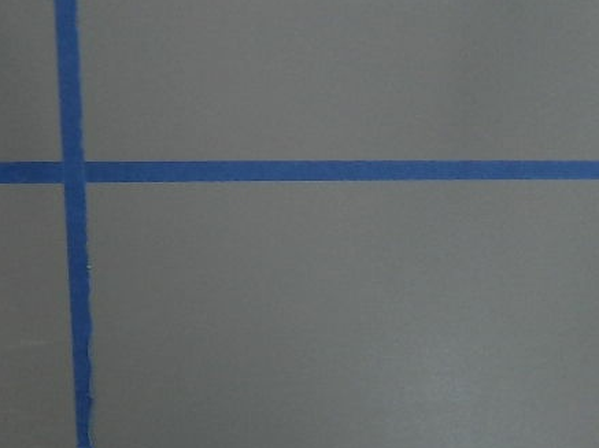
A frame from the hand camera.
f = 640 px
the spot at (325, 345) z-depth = 0.336 meters.
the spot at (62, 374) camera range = 0.304 meters.
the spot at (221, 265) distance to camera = 0.318 meters.
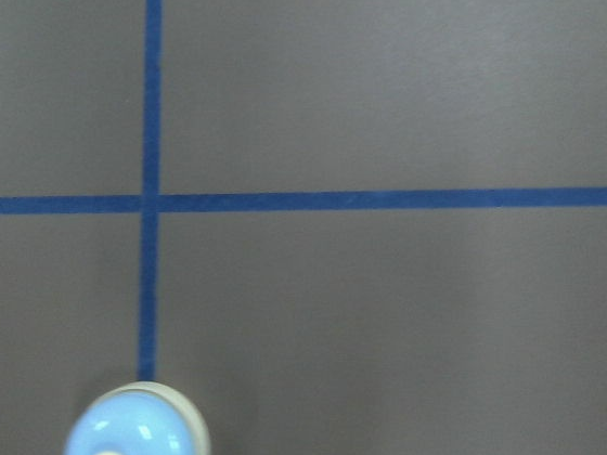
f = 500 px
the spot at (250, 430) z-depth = 0.252 meters.
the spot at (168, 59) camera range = 0.280 meters.
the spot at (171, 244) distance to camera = 0.271 meters.
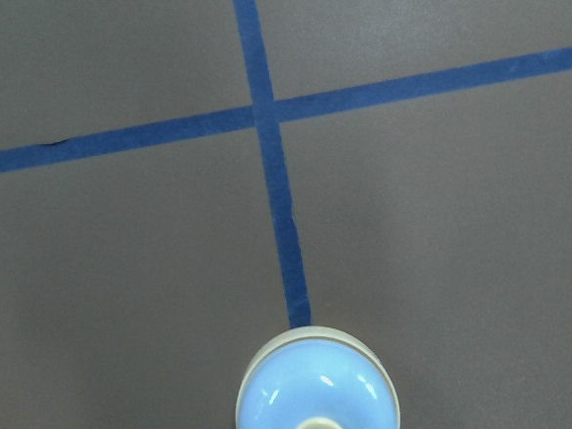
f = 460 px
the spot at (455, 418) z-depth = 0.193 meters.
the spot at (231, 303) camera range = 0.198 meters.
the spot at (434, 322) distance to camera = 0.196 meters.
